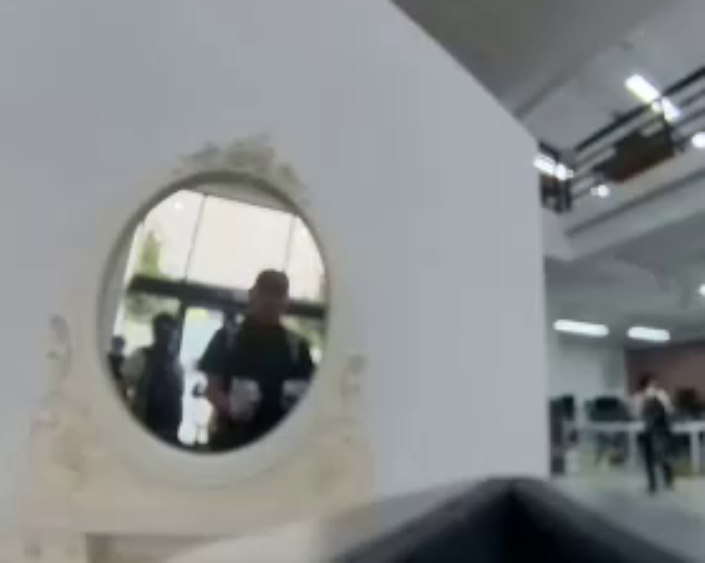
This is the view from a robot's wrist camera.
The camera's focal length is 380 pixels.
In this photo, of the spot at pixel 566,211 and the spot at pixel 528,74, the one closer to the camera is the spot at pixel 566,211.
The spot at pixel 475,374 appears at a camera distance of 0.95 m.
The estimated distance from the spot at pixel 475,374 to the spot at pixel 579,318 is 4.77 m.
